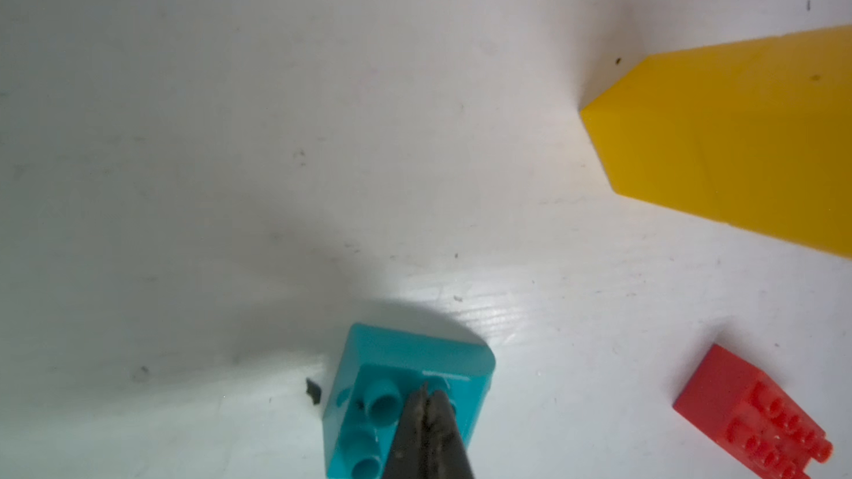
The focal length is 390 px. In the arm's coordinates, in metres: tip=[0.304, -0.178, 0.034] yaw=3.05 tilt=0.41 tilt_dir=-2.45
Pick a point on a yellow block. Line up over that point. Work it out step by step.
Yellow block: at (818, 138)
Where the gripper would land: (415, 375)
Error right in the picture ≈ 0.062 m
Error up in the picture ≈ 0.063 m
Picture right, in the arm's axes = (cos(yaw), sin(yaw)) = (cos(3.05), sin(3.05)) = (-0.996, 0.091)
Picture up, in the arm's axes = (-sin(yaw), cos(yaw)) = (-0.091, -0.996)
Move = error right * picture right + error up * picture up = 0.062 * (-0.996, 0.091) + 0.063 * (-0.091, -0.996) = (-0.067, -0.057) m
Goal = tip + move = (0.304, -0.178) + (-0.067, -0.057) = (0.237, -0.235) m
Distance to move = sqrt((-0.067)^2 + (-0.057)^2) = 0.088 m
Lined up to begin with (within 0.02 m)? 0.088 >= 0.02, so no
